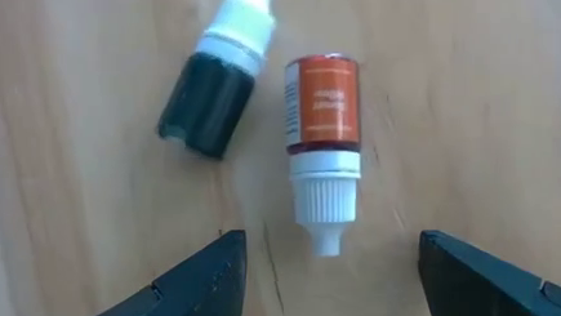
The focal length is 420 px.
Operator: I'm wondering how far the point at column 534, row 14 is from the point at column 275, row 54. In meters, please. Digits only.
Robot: 0.070
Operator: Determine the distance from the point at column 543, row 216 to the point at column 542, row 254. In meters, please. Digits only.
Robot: 0.010
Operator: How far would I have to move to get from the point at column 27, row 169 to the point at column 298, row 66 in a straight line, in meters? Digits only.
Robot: 0.083
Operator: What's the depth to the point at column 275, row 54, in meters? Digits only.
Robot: 0.118
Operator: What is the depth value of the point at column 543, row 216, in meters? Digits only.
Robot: 0.103
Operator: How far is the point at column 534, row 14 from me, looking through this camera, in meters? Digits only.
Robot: 0.110
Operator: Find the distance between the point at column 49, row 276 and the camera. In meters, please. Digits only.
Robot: 0.118
